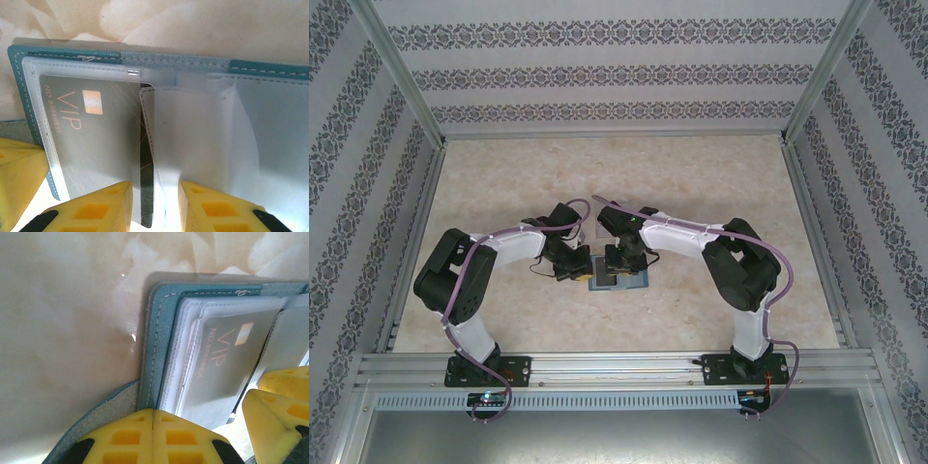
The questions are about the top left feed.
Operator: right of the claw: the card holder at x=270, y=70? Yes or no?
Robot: Yes.
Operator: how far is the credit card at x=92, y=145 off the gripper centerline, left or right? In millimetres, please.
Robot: Left 32 millimetres.
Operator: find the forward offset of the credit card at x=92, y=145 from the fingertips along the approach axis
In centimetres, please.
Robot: 1.3 centimetres.
